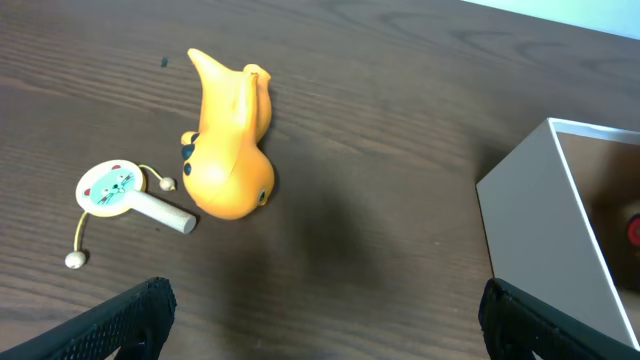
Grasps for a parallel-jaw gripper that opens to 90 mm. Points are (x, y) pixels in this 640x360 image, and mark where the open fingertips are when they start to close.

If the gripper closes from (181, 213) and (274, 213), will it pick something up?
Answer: No

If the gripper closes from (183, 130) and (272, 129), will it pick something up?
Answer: Yes

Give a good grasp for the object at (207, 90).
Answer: [[186, 130], [270, 129]]

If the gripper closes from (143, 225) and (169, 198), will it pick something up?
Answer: No

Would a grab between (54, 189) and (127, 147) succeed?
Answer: No

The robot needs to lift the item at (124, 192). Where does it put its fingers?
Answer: [[78, 226], [146, 159]]

